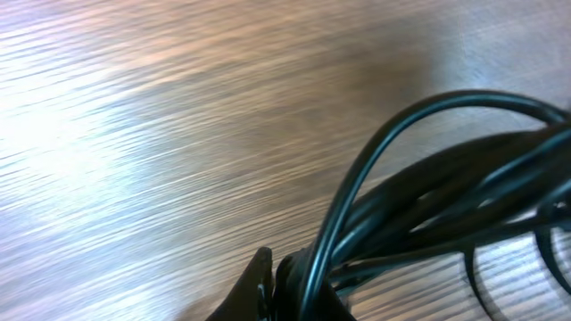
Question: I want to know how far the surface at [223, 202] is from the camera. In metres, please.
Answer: ~0.151 m

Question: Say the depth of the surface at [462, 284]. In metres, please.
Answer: ~0.179 m

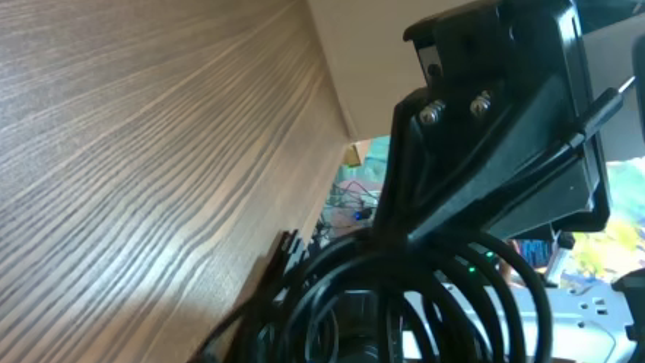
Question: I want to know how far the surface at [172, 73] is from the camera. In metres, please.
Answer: ~0.445 m

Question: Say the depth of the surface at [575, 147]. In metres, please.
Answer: ~0.150 m

